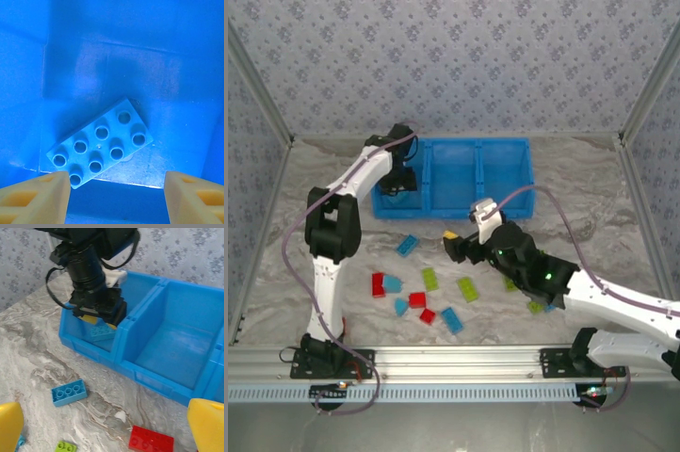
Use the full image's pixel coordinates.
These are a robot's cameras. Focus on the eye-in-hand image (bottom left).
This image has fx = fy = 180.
Fingertips to the red lego at (151,440): how far? Measure in millimeters.
approx. 225 mm
How far laterally do the gripper fingers have to travel to be aligned with the light blue lego at (68,392)? Measure in millimeters.
left 66 mm
Given the gripper's current pointing direction, how far ahead of the fingertips is the light blue lego at (68,392)? Measure in millimeters.
approx. 208 mm
